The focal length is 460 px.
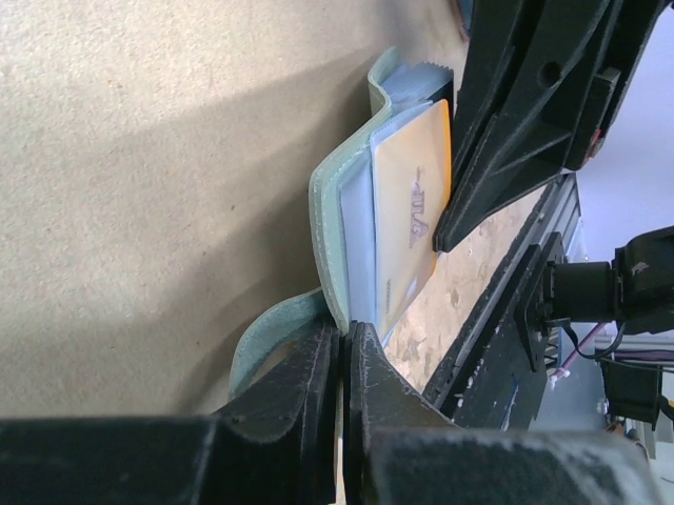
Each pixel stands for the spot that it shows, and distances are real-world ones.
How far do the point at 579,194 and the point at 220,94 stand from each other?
68.2cm

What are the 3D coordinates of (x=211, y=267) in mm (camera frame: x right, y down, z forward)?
(-40, 5, 149)

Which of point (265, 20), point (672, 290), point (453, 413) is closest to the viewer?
point (265, 20)

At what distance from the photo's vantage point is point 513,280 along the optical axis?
416 millimetres

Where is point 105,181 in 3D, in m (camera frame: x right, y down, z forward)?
(-0.061, -0.019, 0.124)

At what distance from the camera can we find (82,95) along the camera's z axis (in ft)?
0.394

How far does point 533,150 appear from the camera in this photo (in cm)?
19.6

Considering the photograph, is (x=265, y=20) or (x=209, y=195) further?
(x=265, y=20)

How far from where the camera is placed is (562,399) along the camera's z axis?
523mm

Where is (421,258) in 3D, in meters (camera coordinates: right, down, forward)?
(0.036, 0.002, 0.190)

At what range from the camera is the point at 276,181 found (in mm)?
174

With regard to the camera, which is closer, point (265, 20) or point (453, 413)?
point (265, 20)

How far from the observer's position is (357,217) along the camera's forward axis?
5.59 inches

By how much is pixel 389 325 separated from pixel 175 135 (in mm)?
99

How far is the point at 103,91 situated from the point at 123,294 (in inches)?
2.15

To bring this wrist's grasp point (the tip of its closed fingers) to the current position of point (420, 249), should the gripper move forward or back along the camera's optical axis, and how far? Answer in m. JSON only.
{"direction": "forward", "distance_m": 0.040}

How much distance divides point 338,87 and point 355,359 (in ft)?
0.478

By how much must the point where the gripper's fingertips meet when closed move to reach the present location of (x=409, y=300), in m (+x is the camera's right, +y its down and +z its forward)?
(0.028, -0.005, 0.043)

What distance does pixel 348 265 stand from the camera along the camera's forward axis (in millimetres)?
141

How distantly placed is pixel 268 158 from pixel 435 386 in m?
0.179

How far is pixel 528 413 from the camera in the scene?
0.401 metres

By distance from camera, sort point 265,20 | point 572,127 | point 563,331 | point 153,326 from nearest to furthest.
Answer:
1. point 153,326
2. point 265,20
3. point 572,127
4. point 563,331

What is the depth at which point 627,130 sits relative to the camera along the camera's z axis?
2.027 ft

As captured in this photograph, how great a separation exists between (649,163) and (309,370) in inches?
27.91

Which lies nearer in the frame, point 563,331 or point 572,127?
point 572,127

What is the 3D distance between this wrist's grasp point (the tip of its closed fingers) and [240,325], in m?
0.037

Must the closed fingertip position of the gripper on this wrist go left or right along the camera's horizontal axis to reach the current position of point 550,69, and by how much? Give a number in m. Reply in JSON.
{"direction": "right", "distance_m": 0.080}
